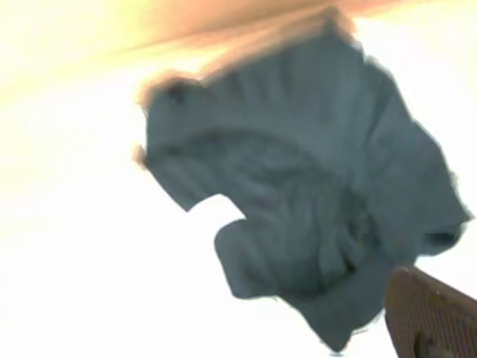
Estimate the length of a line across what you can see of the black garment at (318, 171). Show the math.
Actual size ≈ 15.0 cm
Edge pixels: (215, 242), (406, 112)
Apparent size = √((406 - 215)² + (242 - 112)²) = 231 px
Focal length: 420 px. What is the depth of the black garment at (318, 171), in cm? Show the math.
Depth = focal length · actual size / apparent size = 420 · 15.0 / 231 = 27.3 cm
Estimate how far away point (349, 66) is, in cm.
28.5
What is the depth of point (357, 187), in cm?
26.4
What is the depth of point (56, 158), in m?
0.457
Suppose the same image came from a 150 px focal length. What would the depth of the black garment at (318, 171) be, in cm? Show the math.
Depth = focal length · actual size / apparent size = 150 · 15.0 / 231 = 9.7 cm
